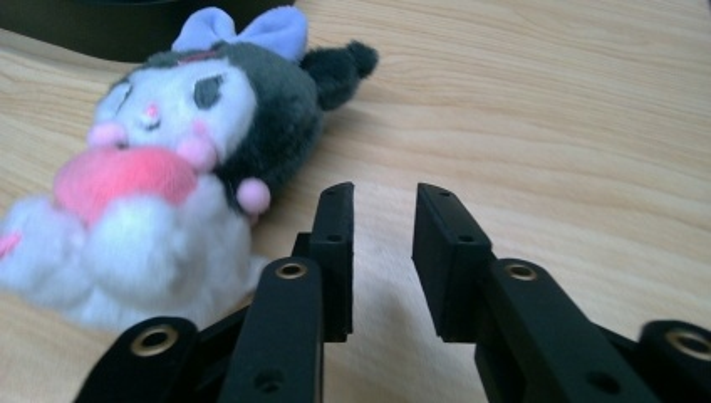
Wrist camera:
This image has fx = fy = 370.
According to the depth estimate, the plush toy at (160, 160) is 9 centimetres from the camera.
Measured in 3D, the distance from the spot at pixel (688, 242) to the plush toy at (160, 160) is 18 centimetres.
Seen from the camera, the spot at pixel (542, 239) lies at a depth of 14 centimetres.
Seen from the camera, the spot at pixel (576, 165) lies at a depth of 16 centimetres.
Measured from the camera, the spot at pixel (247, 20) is 19 centimetres away.
